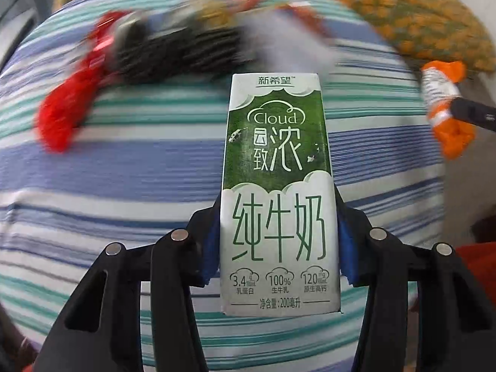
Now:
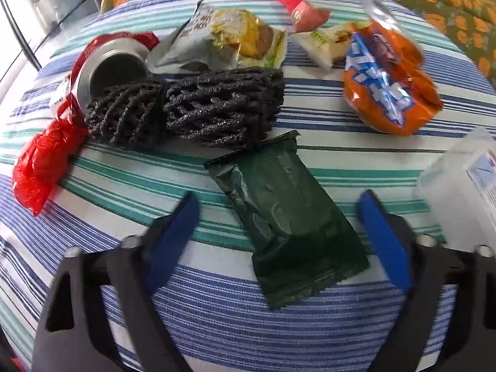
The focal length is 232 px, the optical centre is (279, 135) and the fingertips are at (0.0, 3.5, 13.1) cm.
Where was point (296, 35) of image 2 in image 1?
[241, 13]
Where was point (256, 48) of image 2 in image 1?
[224, 19]
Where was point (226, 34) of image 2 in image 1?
[209, 10]
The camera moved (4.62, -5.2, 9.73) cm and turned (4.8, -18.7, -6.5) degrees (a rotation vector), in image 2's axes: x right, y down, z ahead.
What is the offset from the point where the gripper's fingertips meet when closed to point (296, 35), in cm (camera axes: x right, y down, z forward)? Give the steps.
In image 1: (241, 13)
Lens distortion: too large to triangulate
Depth by eye ≈ 17.1 cm
Right of the camera ≈ 1.3 cm
Down from the camera ≈ -7.9 cm
Offset = (right, down, depth) - fingertips = (1.3, -7.9, 17.1) - (0.0, 3.5, 13.1) = (1.3, -11.4, 4.0) cm
Would closing now pinch that exact spot? no
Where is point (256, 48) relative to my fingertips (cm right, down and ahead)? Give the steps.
In image 1: (224, 19)
Lens distortion: too large to triangulate
Depth by eye ≈ 15.1 cm
Right of the camera ≈ -1.6 cm
Down from the camera ≈ -5.9 cm
Offset = (right, down, depth) - fingertips = (-1.6, -5.9, 15.1) - (0.0, 3.5, 13.1) = (-1.6, -9.4, 2.0) cm
Would closing now pinch that exact spot? no
